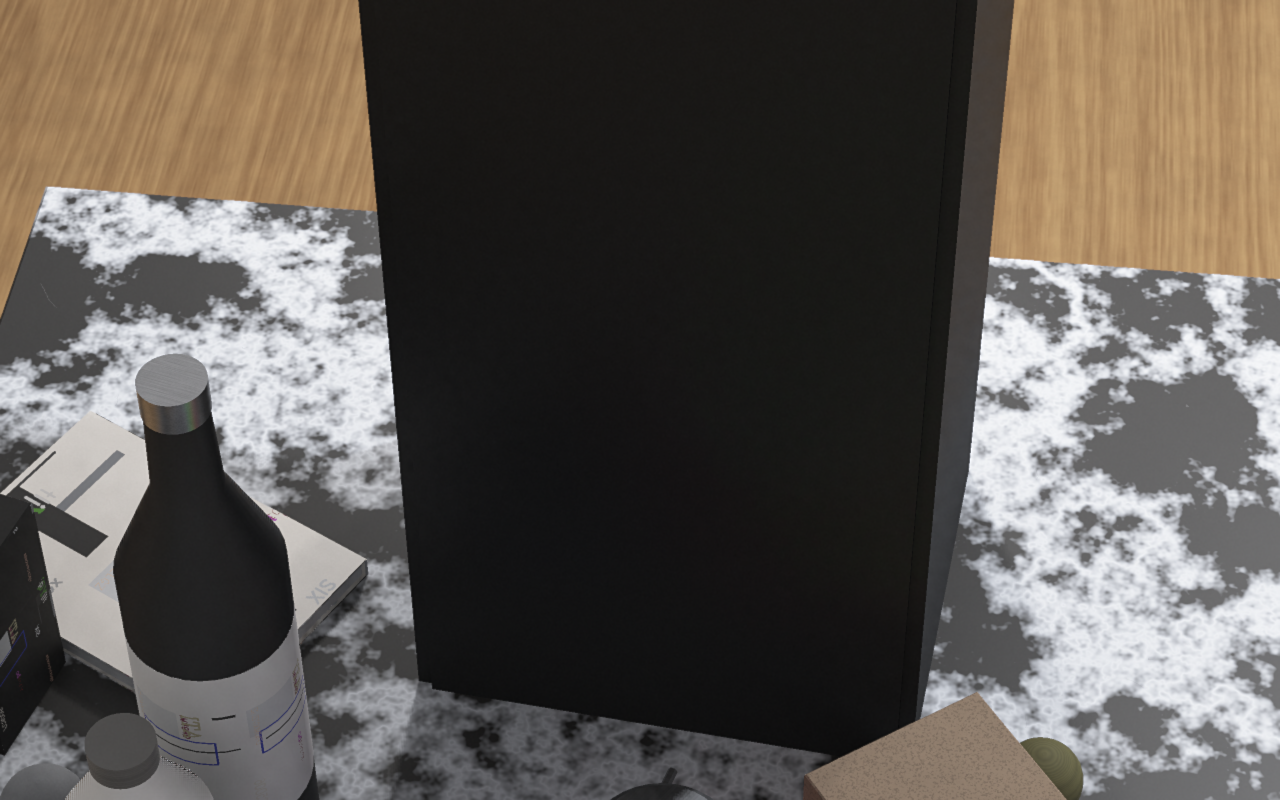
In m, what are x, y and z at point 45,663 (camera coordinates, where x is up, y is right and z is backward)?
(-0.129, -0.291, -1.632)

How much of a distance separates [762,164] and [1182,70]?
6.094 ft

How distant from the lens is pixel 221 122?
308.9cm

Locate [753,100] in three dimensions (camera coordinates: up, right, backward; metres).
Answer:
(0.118, 0.045, -1.319)

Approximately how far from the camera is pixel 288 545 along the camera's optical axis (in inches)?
66.57

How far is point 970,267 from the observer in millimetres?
1478

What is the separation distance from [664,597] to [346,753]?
184 millimetres

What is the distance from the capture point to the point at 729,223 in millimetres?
1370

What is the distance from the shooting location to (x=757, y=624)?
5.097 feet

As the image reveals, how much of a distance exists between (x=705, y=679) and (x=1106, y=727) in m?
0.200

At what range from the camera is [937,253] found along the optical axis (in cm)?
136.2

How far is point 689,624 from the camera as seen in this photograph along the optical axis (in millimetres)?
1564

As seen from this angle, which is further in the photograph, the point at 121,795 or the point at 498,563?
the point at 498,563

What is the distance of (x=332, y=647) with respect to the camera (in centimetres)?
166.1

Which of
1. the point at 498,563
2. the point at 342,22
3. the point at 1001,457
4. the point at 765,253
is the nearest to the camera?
the point at 765,253

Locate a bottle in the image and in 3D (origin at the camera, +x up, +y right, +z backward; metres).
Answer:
(210,606), at (-0.088, -0.184, -1.427)

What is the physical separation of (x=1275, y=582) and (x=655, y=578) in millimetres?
344
